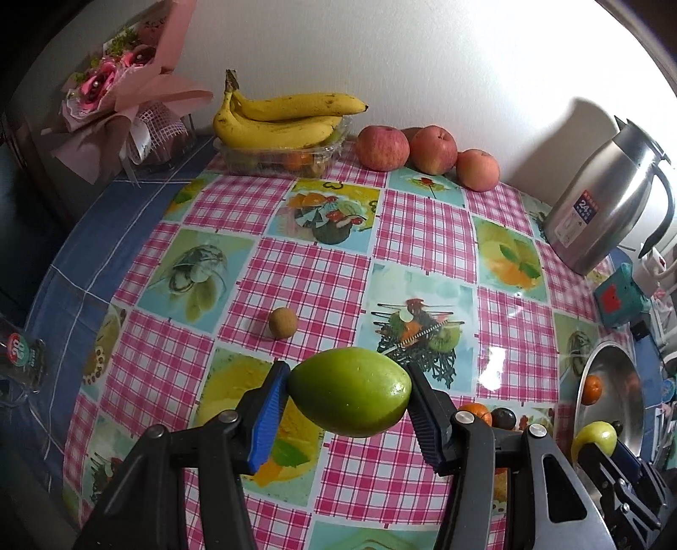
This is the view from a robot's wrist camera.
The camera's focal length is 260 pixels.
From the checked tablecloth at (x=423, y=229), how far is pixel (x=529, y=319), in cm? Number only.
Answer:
16.9
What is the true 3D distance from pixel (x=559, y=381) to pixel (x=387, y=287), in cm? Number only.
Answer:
23.7
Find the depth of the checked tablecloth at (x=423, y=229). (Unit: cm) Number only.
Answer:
29.4
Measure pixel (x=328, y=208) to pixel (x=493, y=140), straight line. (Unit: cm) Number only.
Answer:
31.2
